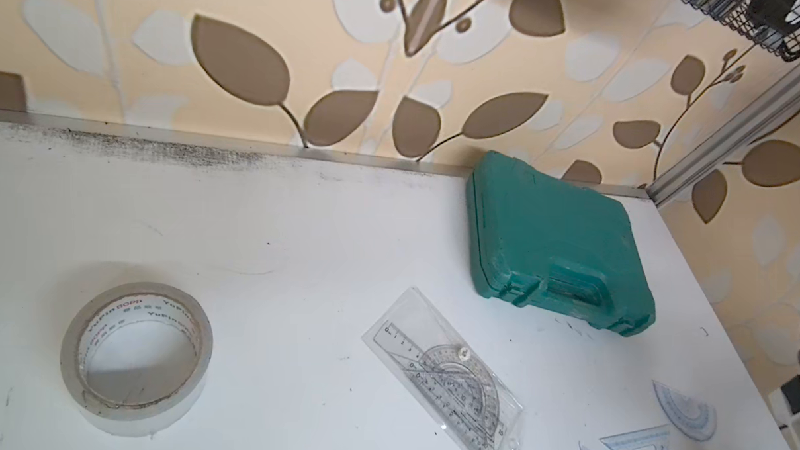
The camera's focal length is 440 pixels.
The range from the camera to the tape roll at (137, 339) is 36cm.
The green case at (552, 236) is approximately 24cm in width.
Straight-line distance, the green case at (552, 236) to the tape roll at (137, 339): 45cm.
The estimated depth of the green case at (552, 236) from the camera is 55cm.
